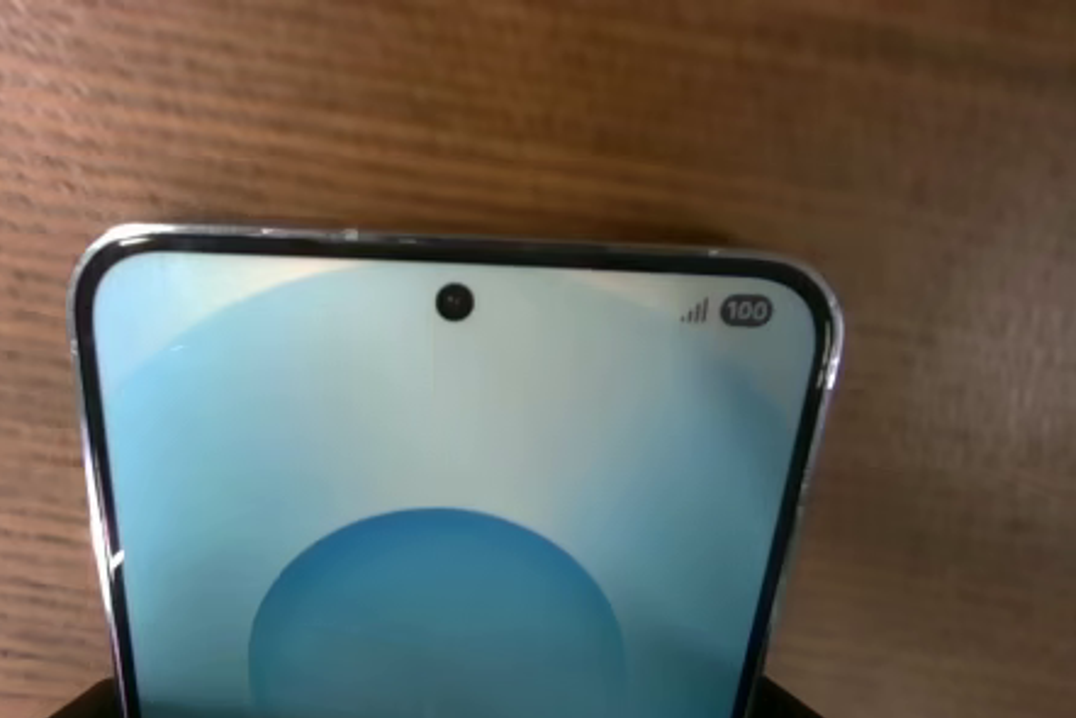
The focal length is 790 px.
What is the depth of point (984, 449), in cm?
8.7
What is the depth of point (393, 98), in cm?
7.4
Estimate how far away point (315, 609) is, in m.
0.075
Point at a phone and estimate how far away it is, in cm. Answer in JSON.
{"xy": [449, 446], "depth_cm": 7.0}
